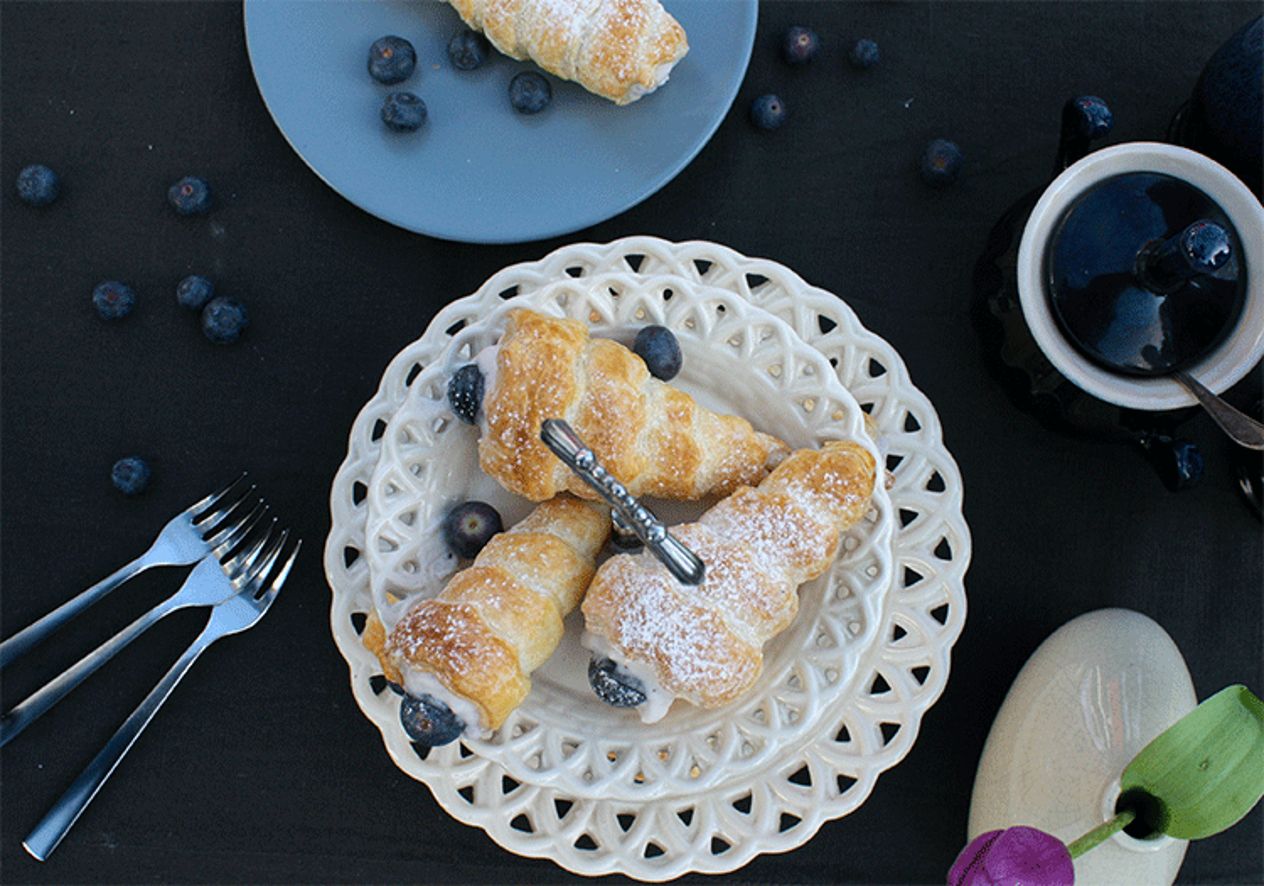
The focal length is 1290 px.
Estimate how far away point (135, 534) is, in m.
0.519
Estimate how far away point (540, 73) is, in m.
0.509
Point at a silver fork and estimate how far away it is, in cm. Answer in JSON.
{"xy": [150, 706], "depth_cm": 49.5}
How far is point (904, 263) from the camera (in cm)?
51.9
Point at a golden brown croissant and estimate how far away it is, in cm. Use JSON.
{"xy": [607, 420], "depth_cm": 41.2}
